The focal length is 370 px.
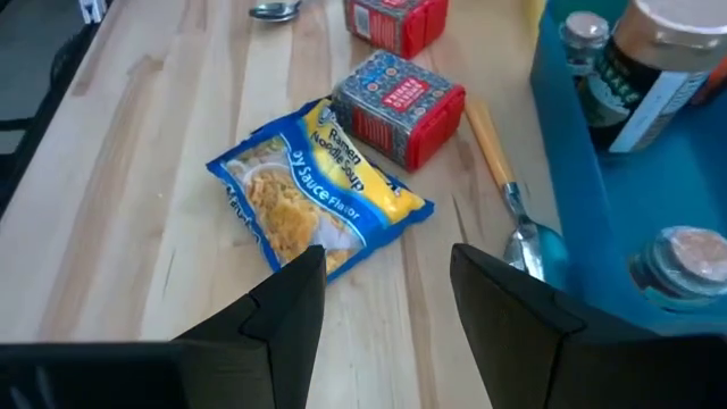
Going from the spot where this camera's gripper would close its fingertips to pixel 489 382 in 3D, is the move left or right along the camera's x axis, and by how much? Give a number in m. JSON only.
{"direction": "right", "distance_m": 0.019}

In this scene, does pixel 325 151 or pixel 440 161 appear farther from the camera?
pixel 440 161

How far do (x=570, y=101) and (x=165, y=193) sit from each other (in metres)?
0.31

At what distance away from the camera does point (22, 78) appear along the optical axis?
1.75 meters

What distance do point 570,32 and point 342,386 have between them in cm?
30.0

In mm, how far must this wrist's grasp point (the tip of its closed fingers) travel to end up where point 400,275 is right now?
145

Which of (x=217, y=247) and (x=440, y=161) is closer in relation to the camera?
(x=217, y=247)

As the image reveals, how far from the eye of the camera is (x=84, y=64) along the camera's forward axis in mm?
398

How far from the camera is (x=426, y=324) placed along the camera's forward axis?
232mm

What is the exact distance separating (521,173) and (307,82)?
0.21 meters

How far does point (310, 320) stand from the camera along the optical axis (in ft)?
0.28

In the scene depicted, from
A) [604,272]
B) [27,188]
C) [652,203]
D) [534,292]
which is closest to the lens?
[534,292]

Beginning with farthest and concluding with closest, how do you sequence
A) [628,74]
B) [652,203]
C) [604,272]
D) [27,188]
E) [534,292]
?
1. [27,188]
2. [652,203]
3. [628,74]
4. [604,272]
5. [534,292]

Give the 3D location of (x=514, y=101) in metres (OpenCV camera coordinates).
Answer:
(0.133, -0.089, 0.323)

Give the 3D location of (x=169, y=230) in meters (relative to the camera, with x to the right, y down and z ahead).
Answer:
(-0.147, 0.021, 0.282)

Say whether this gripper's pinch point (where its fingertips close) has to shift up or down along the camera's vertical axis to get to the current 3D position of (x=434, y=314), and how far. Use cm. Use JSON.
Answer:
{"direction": "down", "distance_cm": 5.2}

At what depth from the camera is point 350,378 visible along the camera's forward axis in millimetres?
220

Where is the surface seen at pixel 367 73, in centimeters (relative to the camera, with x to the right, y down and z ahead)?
(0.4, -10.1, 28.9)

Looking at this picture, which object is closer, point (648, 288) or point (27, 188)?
point (648, 288)

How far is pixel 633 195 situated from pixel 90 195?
16.69 inches

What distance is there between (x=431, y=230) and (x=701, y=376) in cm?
22.9

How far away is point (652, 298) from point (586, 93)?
140 millimetres

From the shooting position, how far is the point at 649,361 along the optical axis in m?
0.04

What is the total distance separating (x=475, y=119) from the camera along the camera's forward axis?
1.014 ft

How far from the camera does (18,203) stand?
30.5cm

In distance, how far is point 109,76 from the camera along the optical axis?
0.38 meters

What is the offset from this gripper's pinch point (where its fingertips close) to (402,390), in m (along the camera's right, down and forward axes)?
(0.013, 0.090, 0.105)
